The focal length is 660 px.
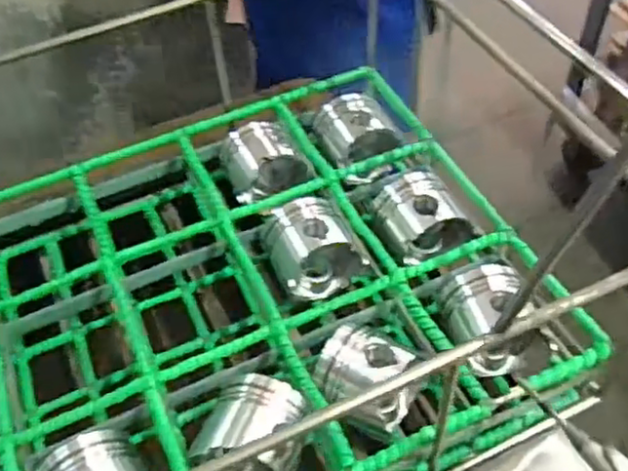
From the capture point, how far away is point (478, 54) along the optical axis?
6.272 ft

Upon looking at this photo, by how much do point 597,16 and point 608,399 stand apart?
32.71 inches

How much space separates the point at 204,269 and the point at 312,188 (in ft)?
0.582

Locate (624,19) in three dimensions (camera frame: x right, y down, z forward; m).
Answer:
(0.679, -0.471, 1.459)

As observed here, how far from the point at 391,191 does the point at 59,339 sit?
1.376 ft

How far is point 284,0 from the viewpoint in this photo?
40.59 inches

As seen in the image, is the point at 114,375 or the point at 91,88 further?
the point at 91,88

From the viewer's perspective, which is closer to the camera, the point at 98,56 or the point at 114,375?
the point at 114,375

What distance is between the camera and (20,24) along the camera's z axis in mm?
1217

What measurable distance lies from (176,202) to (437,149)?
1.138 ft

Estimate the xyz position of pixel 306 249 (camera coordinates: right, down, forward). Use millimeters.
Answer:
(-8, 15, 720)

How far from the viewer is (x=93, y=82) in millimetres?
1371

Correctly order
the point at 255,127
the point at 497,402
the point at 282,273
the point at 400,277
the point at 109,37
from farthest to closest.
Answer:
1. the point at 109,37
2. the point at 255,127
3. the point at 282,273
4. the point at 400,277
5. the point at 497,402

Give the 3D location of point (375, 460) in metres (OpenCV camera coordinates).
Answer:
(0.052, 0.188, 0.554)

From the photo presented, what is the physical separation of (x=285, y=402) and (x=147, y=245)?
23.7 cm

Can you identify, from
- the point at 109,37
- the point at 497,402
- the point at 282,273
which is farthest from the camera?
the point at 109,37

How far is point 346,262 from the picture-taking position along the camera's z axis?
0.789m

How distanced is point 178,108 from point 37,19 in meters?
0.328

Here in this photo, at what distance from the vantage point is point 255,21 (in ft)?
3.428

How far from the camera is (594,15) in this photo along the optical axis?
1.460 m

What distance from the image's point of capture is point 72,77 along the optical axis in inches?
53.11

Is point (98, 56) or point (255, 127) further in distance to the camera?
point (98, 56)

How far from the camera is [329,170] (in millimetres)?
757
